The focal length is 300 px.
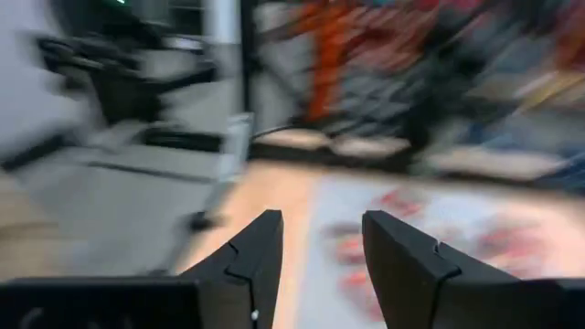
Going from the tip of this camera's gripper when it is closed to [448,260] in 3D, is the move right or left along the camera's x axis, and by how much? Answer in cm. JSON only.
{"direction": "right", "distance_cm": 2.3}

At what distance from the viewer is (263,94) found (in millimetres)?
613

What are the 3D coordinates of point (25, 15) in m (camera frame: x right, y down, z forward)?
(-0.942, -0.524, 1.025)

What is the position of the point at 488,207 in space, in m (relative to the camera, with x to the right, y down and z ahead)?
(0.373, 0.081, 0.562)

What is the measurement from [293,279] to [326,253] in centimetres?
6.9

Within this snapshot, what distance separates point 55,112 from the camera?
43.13 inches

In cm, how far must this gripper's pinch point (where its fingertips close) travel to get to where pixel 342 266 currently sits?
34.1

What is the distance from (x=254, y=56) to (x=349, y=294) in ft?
1.450

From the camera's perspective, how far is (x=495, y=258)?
449mm

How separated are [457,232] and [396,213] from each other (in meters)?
0.102

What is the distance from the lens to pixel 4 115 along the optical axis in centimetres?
103.4

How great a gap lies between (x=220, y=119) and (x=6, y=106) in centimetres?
85.5

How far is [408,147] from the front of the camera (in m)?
0.637

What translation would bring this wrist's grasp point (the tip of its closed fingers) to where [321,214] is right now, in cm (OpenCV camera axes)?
(3.7, 6.7, 41.3)

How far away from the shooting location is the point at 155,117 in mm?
690

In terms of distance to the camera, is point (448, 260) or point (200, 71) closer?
point (448, 260)

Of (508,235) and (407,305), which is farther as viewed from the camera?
(508,235)

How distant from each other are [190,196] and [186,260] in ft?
0.610

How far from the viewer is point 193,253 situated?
0.428 metres

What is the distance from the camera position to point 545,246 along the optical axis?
18.92 inches

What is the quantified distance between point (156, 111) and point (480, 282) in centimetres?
74.2

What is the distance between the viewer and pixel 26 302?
0.035m

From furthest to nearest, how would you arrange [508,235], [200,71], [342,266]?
1. [200,71]
2. [508,235]
3. [342,266]

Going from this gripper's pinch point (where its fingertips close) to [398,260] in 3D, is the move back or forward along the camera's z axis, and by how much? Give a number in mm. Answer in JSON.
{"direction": "back", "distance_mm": 34}

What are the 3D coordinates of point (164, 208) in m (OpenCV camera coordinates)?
(-0.241, 0.080, 0.543)

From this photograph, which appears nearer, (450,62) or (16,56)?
(450,62)

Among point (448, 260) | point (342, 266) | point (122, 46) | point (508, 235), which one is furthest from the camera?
point (122, 46)
